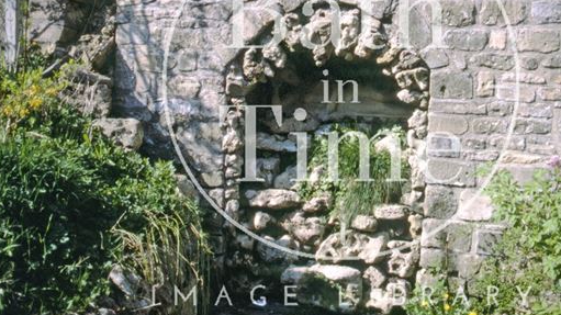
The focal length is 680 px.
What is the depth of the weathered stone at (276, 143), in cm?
540.2
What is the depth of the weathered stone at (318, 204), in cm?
521.1
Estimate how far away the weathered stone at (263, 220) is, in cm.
523.0
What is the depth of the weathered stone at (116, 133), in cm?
488.7
